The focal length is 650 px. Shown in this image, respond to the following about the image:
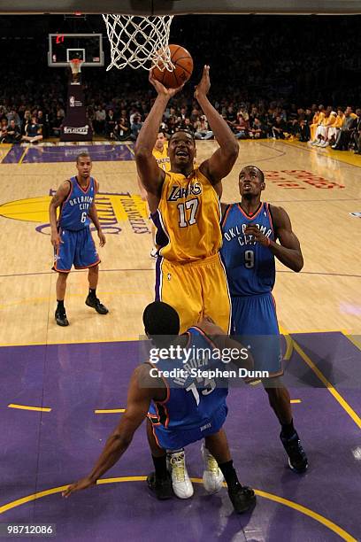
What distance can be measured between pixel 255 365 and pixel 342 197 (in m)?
8.80

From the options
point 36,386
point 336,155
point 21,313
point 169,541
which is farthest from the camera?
point 336,155

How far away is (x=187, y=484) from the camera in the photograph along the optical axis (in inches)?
148

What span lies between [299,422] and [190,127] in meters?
19.4

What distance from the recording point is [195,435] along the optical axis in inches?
134

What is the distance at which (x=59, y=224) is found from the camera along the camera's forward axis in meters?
6.43

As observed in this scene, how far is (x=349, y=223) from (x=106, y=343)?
569cm

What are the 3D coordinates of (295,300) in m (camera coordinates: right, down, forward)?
(1.23, 0.32, 6.93)

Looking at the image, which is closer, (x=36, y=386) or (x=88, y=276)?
(x=36, y=386)

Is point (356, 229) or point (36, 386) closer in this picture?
point (36, 386)

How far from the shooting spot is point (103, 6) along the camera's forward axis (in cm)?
435

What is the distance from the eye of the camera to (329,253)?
8.64m

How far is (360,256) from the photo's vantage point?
8477 mm

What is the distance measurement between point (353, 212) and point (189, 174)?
7.78 m

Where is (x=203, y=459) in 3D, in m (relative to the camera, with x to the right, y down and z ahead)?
(0.14, 1.18, 4.09)

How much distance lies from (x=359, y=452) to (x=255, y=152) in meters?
15.6

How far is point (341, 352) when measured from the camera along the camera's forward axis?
5.64 metres

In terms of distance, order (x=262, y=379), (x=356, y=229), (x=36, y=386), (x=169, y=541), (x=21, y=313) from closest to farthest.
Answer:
(x=169, y=541) < (x=262, y=379) < (x=36, y=386) < (x=21, y=313) < (x=356, y=229)

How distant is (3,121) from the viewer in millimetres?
21781

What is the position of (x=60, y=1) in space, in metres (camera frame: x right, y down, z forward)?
(-0.79, -1.78, 4.30)

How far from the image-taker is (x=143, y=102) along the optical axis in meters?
25.3

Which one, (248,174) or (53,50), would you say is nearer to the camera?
(248,174)

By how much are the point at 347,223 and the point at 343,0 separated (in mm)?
5947
